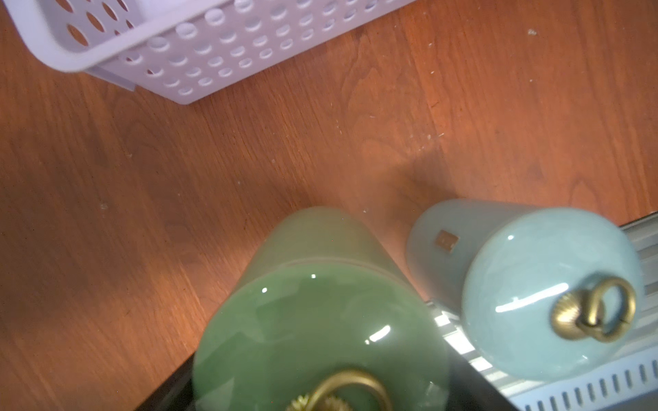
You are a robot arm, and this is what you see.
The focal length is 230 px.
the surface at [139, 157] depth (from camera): 7.2 in
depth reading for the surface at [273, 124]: 7.1 in
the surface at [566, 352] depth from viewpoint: 4.0 in
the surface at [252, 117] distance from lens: 7.1 in
